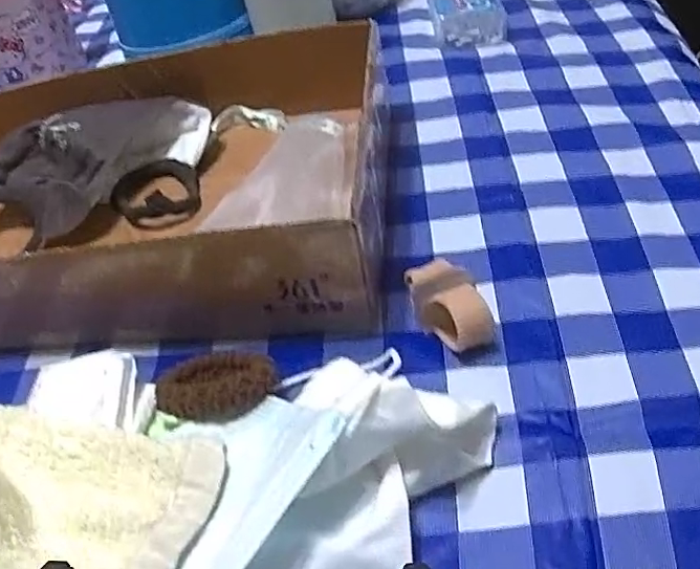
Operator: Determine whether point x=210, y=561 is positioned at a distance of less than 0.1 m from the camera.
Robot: nope
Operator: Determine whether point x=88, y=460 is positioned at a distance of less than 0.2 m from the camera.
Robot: nope
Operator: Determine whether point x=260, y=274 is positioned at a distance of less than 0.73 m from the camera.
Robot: yep
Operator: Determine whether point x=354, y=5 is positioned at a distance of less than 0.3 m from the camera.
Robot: nope
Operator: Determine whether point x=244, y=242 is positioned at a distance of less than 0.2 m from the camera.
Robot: nope
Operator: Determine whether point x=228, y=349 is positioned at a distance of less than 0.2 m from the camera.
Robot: nope
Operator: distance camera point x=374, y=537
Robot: approximately 0.270 m
